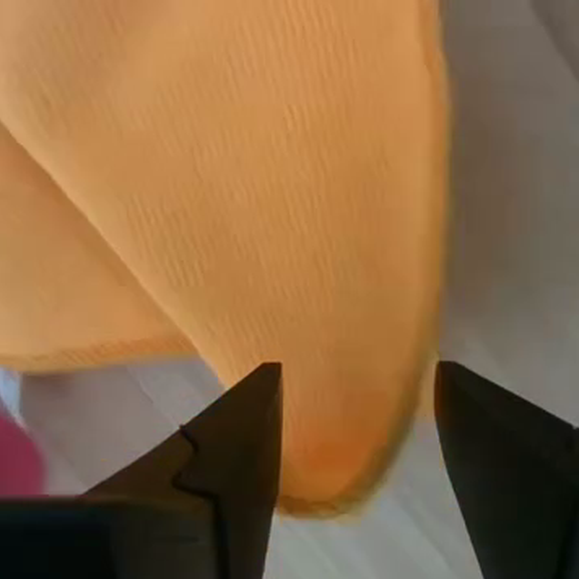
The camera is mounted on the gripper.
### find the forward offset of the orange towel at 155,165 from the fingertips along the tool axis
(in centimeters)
3 centimeters

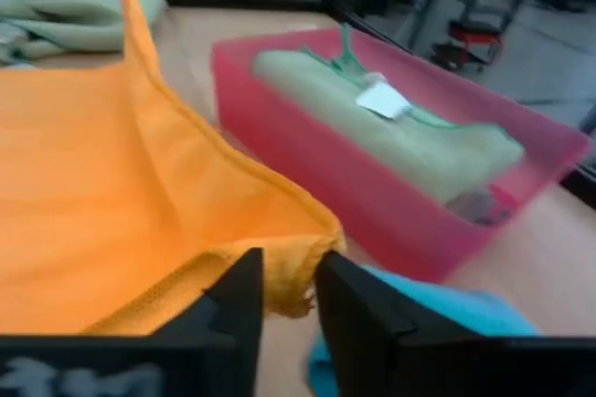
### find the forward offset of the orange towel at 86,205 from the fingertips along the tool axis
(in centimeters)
12 centimeters

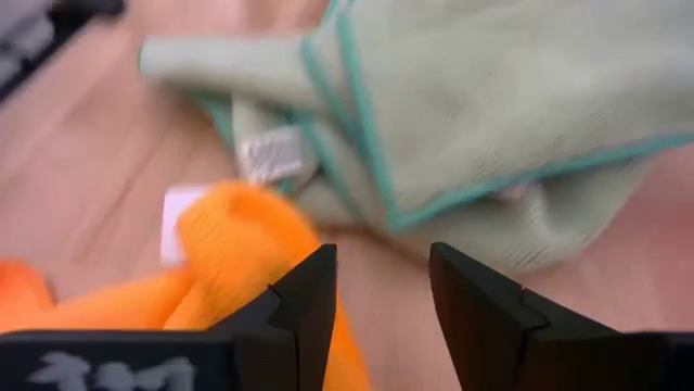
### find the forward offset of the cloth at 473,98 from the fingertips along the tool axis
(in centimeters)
5 centimeters

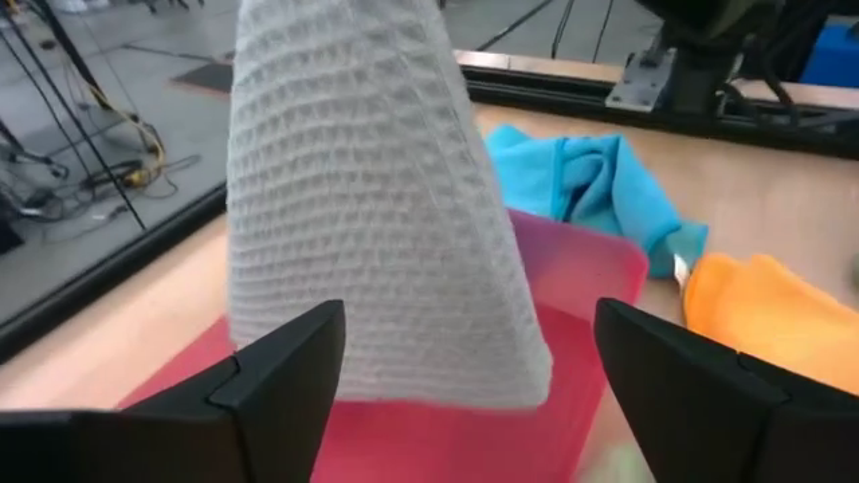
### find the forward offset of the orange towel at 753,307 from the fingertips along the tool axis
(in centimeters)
13 centimeters

